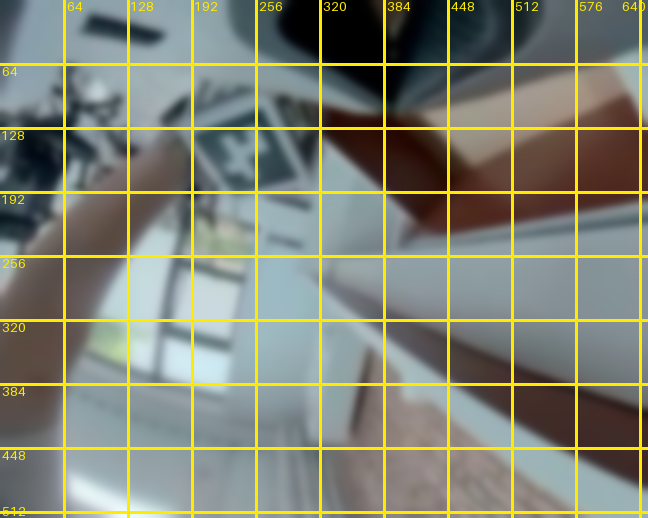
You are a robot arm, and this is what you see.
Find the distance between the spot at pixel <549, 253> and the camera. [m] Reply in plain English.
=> The spot at pixel <549, 253> sits about 0.10m away.
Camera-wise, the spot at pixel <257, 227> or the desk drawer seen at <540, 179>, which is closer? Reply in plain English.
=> Going with the desk drawer seen at <540, 179>.
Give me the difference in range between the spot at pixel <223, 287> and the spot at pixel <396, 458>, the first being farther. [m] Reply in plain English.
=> Close to 2.11m.
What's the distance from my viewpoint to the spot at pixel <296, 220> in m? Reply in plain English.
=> Somewhere near 2.98m.
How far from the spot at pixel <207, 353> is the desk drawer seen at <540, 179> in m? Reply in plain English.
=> 3.67m
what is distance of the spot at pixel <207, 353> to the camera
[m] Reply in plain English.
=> Close to 3.20m.
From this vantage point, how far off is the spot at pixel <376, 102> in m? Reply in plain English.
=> Somewhere near 0.09m.
